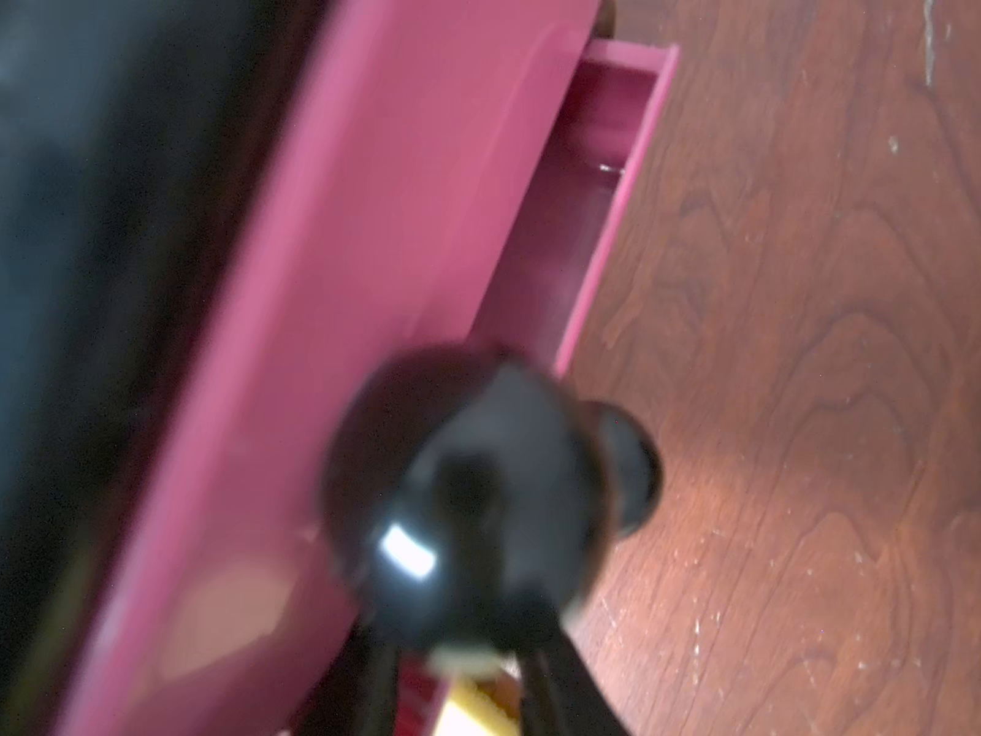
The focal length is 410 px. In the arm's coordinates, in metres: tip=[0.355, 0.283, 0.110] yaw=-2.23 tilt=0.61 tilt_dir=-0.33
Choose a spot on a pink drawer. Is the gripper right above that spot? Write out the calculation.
Pink drawer: at (401, 129)
Going straight down, the gripper lands at: (509, 505)
Error right in the image ≈ 0.003 m
Error up in the image ≈ 0.072 m
Image right, in the arm's axes = (cos(yaw), sin(yaw)) = (cos(-2.23), sin(-2.23)) = (-0.612, -0.790)
Image up, in the arm's axes = (-sin(yaw), cos(yaw)) = (0.790, -0.612)
Move = error right * image right + error up * image up = 0.003 * (-0.612, -0.790) + 0.072 * (0.790, -0.612) = (0.055, -0.046) m
New position = tip + move = (0.355, 0.283) + (0.055, -0.046) = (0.410, 0.237) m
Length of the move = sqrt(0.055^2 + (-0.046)^2) = 0.072 m
Lined up (within 0.02 m)? 0.072 >= 0.02, so no
